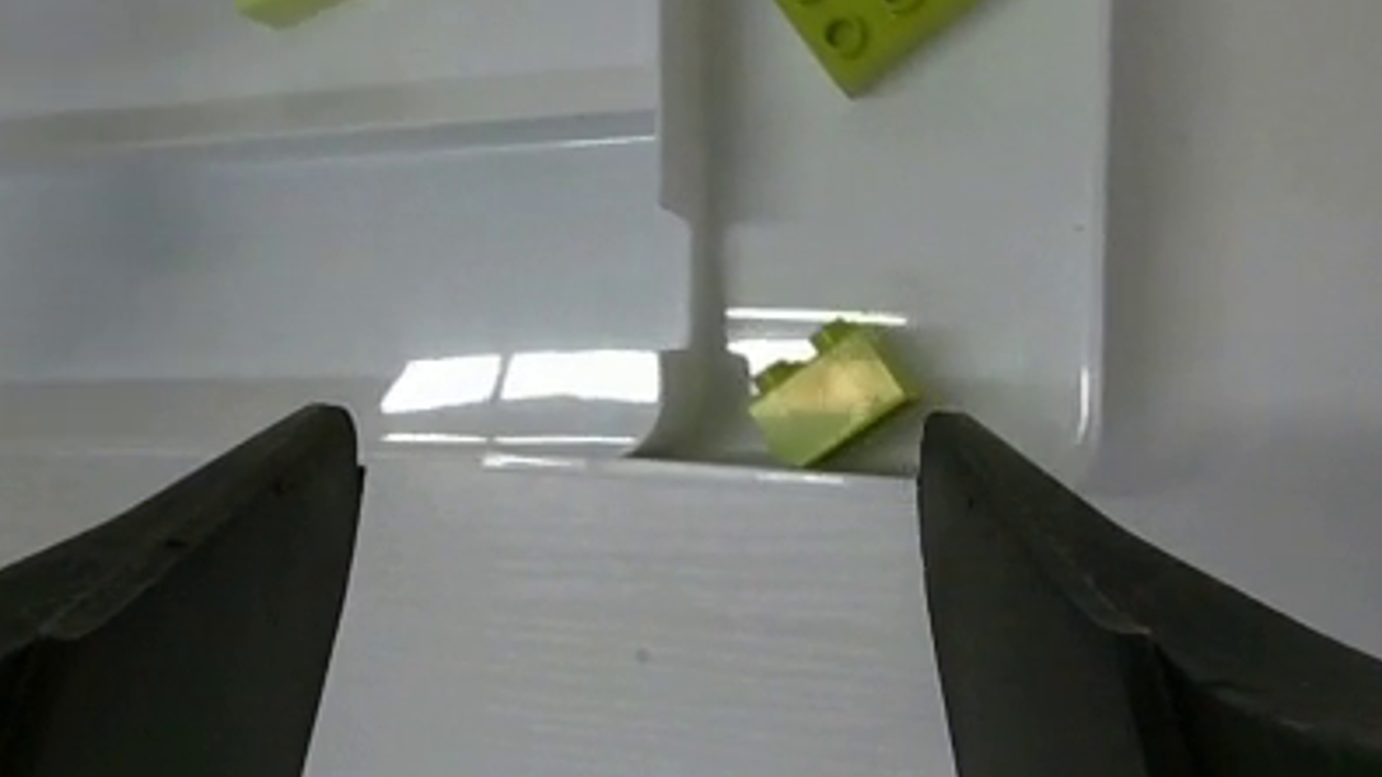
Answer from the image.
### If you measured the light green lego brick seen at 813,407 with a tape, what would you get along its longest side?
Approx. 3.2 centimetres

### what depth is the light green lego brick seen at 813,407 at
Approx. 29.8 centimetres

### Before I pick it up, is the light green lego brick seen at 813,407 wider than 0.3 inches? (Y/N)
Y

